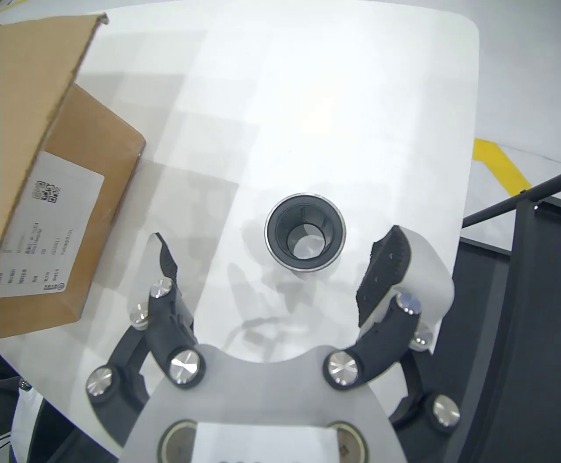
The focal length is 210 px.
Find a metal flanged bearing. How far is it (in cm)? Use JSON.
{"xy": [300, 216], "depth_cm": 15.2}
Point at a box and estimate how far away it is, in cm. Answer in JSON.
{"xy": [69, 158], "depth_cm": 18.2}
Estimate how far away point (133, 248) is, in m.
0.237
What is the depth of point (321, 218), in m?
0.145
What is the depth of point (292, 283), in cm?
19.6
